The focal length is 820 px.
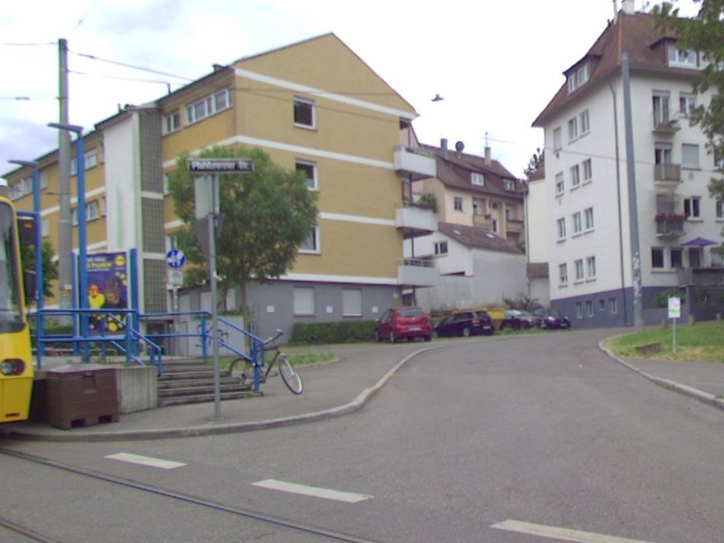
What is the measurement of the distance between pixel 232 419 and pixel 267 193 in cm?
1225

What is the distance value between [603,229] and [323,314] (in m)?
18.2

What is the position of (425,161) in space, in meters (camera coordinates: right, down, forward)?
(3.36, -5.40, 42.12)

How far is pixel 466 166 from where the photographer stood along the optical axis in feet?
258

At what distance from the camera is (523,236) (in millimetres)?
62924

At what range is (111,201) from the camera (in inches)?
1616

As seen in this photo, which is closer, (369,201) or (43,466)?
(43,466)

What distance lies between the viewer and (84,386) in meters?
12.5

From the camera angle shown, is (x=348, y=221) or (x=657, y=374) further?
(x=348, y=221)

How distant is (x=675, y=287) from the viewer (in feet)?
144

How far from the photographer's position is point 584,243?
4854cm

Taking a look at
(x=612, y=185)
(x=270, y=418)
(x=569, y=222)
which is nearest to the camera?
(x=270, y=418)

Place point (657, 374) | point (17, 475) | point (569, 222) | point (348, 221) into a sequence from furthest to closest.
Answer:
point (569, 222) → point (348, 221) → point (657, 374) → point (17, 475)

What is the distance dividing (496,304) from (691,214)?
49.6 ft

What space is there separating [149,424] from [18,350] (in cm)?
195

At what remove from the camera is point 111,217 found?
41.0 metres

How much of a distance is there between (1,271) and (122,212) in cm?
2803

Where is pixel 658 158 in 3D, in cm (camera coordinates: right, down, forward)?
(1681, -629, 4483)

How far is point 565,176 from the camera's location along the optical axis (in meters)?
51.1

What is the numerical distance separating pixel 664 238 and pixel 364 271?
671 inches

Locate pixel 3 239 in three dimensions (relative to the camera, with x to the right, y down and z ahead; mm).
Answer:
(-4969, -417, 12682)

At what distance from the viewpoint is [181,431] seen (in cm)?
1153

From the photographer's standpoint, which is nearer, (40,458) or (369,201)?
(40,458)
